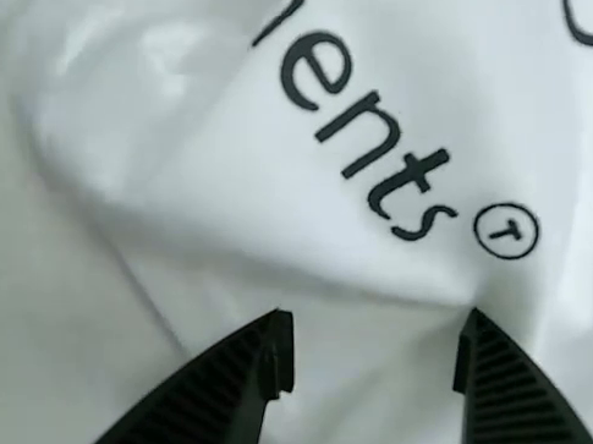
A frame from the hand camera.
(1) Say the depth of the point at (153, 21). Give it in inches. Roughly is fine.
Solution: 5 in
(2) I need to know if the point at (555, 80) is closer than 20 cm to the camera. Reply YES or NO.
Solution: YES
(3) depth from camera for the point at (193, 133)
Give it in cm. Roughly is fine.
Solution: 13 cm
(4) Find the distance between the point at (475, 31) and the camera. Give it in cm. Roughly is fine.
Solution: 12 cm
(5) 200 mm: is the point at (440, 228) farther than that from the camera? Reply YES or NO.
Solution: NO
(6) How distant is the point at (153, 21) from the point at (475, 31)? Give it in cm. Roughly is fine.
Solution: 7 cm
